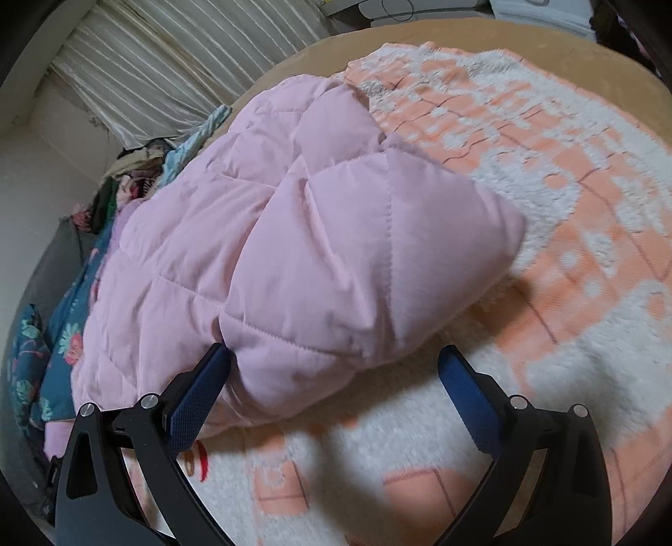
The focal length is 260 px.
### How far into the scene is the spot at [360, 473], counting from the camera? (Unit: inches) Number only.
4.1

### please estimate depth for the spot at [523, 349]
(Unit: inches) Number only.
3.5

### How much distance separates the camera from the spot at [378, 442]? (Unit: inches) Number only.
4.3

